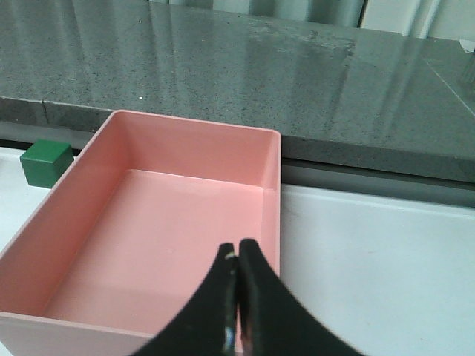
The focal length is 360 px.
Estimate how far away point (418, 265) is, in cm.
47.8
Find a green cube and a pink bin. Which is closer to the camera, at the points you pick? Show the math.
Green cube: pixel (45, 161), depth ≈ 50.1 cm
Pink bin: pixel (116, 250), depth ≈ 44.2 cm
Comparison: 44.2 < 50.1
Closer to the camera: pink bin
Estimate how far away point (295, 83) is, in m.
0.681
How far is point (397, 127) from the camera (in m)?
0.582
